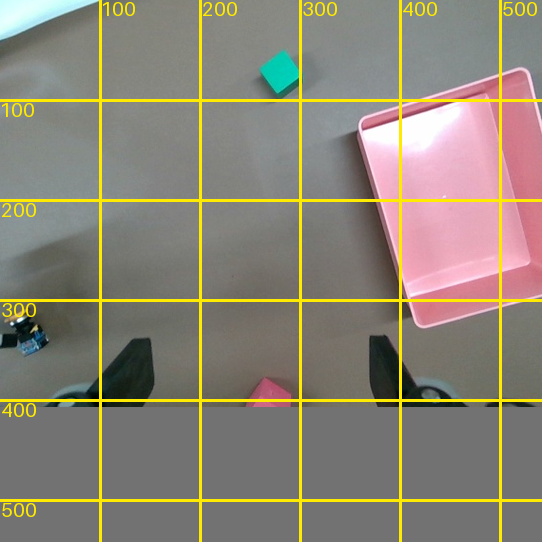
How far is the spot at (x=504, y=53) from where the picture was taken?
57.3 centimetres
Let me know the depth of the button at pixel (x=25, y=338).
66.2 centimetres
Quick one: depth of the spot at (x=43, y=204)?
68.2 centimetres
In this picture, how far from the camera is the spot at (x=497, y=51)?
57.4 centimetres
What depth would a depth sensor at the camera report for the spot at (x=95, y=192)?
66.9 centimetres
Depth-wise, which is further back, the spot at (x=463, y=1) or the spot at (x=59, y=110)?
the spot at (x=59, y=110)
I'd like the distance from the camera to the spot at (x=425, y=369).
63.0 centimetres
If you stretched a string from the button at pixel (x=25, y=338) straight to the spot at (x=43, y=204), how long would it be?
23.8 centimetres
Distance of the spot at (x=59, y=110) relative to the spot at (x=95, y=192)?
15.7 centimetres
